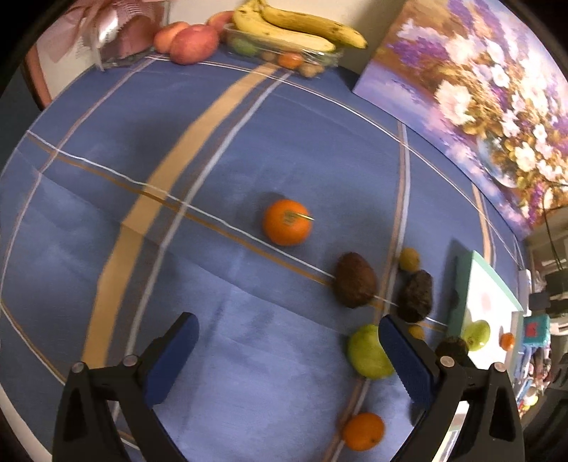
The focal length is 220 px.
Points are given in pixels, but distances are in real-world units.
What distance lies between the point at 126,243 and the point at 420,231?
292 millimetres

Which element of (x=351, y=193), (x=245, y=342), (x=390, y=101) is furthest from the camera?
(x=390, y=101)

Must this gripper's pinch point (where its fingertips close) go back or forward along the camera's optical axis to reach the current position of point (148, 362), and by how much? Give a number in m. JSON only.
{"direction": "back", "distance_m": 0.070}

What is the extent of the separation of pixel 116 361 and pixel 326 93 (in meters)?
0.39

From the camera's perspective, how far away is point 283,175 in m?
0.19

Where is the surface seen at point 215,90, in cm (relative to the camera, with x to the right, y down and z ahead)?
(-8.7, -19.3, 20.2)

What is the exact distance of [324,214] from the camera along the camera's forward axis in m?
0.19

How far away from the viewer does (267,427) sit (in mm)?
131

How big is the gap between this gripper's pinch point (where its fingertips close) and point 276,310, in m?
0.03

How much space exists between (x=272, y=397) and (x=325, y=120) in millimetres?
288

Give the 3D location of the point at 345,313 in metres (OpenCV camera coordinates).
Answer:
(0.049, 0.053, 0.172)

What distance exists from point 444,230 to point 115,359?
14.83 inches

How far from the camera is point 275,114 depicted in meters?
0.21

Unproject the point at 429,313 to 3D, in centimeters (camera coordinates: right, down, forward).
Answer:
(13.1, 5.8, 16.4)

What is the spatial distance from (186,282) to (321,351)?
0.12 metres

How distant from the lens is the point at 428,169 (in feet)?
0.83

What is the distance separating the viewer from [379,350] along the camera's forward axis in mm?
138

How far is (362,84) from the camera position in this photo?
24.9cm

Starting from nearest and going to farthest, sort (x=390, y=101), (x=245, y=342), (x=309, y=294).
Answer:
(x=245, y=342) < (x=309, y=294) < (x=390, y=101)

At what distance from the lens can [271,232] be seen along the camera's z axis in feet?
0.52

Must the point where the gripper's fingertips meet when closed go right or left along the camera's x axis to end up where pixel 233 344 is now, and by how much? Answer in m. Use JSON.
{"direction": "left", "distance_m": 0.039}

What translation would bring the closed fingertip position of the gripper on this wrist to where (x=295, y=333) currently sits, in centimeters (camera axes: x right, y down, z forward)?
(0.7, 2.9, 2.7)

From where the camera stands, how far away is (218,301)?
151mm

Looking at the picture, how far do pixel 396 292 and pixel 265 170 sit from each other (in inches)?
6.65

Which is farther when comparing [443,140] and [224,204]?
[443,140]

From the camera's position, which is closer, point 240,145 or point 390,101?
point 240,145

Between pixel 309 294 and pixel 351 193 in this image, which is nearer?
pixel 309 294
